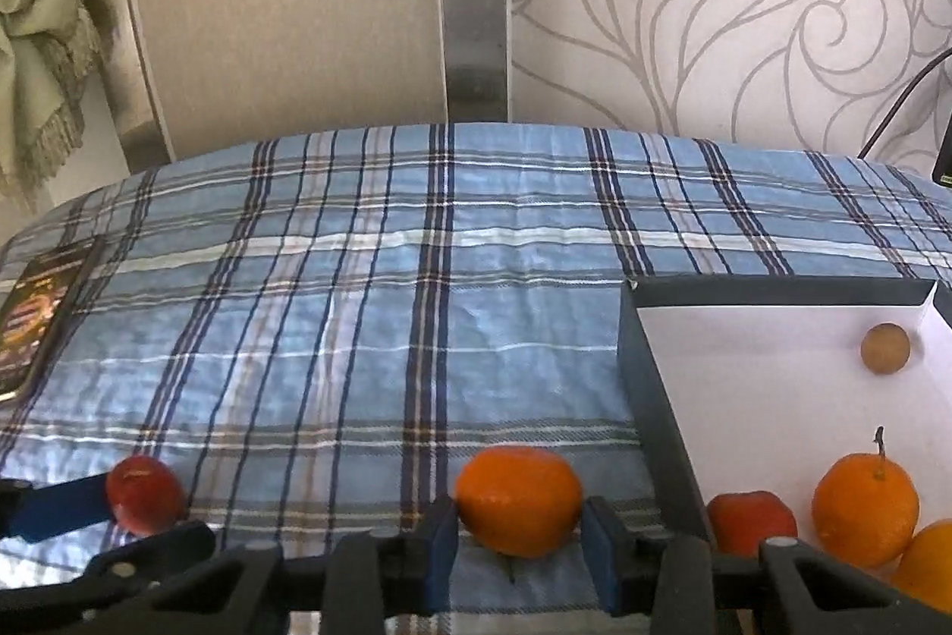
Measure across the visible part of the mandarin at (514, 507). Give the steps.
Physical size ≈ 3.1 cm
Edge pixels: (504, 555), (529, 446)
Size in pixels = √((529 - 504)² + (555 - 446)²) = 112 px
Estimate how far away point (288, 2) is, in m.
0.369
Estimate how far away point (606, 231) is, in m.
0.318
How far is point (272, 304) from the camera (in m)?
0.271
